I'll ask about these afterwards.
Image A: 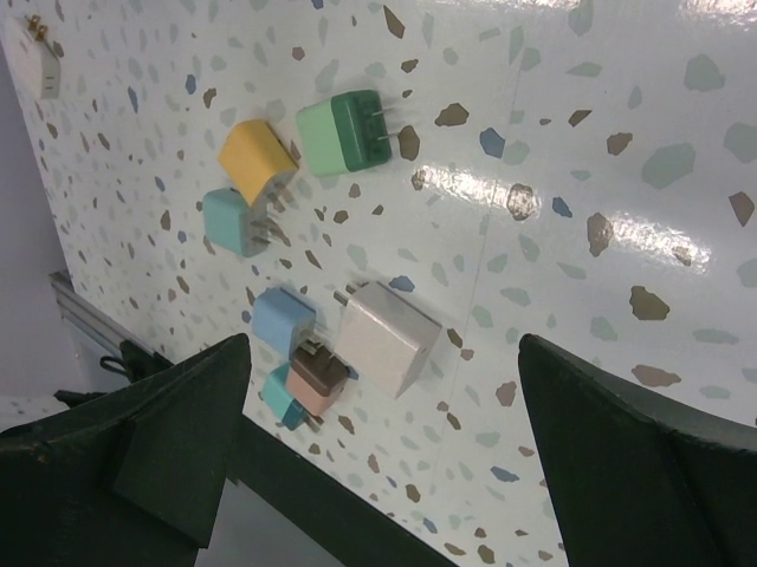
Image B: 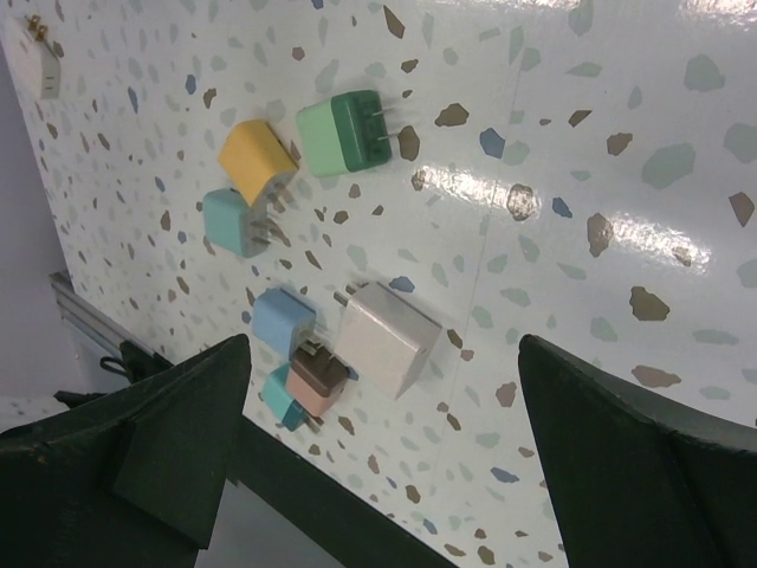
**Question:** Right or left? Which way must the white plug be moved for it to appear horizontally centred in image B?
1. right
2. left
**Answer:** 1

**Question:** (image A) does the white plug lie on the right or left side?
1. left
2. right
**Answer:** 1

